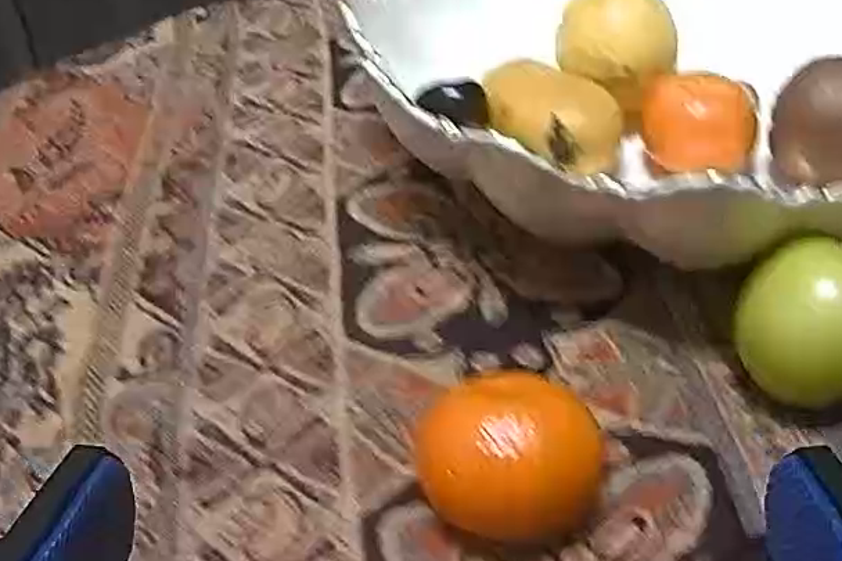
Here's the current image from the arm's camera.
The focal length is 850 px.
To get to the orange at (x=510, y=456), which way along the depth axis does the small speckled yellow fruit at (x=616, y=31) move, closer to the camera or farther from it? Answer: Closer.
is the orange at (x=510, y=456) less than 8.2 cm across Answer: Yes.
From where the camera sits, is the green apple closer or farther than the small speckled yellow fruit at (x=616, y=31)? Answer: Closer.
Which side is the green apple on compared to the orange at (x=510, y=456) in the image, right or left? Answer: Right.
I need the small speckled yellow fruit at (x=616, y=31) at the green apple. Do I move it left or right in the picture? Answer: Right.
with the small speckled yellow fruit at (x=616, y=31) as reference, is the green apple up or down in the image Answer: Down.
